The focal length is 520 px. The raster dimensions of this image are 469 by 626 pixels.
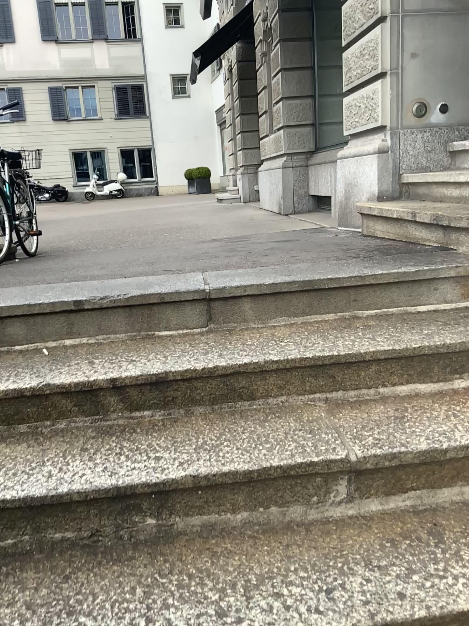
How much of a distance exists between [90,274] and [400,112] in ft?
7.34

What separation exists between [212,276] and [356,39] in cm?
251

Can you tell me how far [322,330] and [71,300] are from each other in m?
0.91

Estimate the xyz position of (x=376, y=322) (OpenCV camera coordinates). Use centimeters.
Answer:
(52, 6, 191)

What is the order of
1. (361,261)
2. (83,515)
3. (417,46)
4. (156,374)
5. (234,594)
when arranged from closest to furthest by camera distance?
1. (234,594)
2. (83,515)
3. (156,374)
4. (361,261)
5. (417,46)

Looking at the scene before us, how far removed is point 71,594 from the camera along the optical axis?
1.21m

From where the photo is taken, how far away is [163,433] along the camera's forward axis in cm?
153

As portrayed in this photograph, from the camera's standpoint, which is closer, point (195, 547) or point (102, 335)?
point (195, 547)

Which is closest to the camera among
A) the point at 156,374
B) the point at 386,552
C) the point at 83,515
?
the point at 386,552

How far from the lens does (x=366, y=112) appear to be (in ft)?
11.8

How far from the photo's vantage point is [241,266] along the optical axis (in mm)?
2209

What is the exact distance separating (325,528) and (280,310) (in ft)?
2.74

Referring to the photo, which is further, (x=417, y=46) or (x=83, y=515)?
(x=417, y=46)

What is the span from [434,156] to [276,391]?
2.41 m

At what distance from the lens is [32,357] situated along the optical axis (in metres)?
1.75

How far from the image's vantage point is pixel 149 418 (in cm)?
162

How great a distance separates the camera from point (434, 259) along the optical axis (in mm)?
2072

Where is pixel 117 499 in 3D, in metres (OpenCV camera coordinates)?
(-0.31, 0.51, 1.37)

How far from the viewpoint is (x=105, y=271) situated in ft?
7.81

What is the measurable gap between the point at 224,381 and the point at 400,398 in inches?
22.0

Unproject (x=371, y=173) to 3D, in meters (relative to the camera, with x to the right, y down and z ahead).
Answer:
(0.95, -0.91, 3.57)

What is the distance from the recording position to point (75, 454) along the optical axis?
143 centimetres

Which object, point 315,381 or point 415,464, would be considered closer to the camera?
point 415,464
